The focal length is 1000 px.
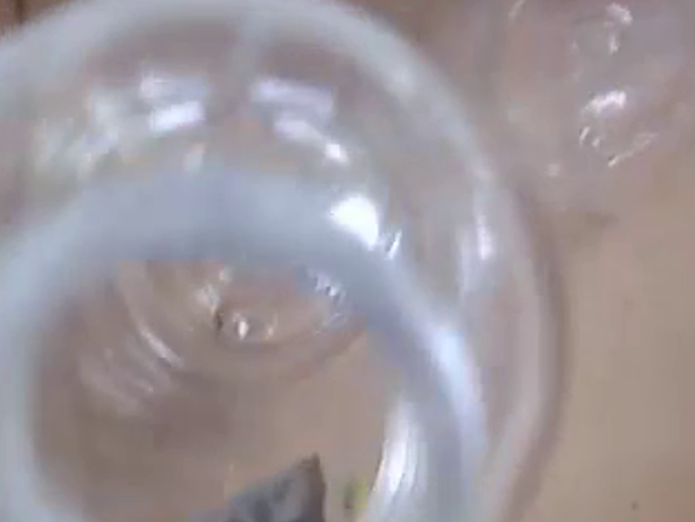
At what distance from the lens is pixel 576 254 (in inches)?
6.73

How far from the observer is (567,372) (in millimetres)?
172

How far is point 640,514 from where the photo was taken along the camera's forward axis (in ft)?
0.566

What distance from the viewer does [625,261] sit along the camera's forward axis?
0.171 metres

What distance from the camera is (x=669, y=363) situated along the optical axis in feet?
0.565

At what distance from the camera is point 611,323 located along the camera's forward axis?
17.2 centimetres

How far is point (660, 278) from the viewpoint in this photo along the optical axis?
0.563ft

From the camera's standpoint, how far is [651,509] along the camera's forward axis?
0.566 feet

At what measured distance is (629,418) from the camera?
0.172m
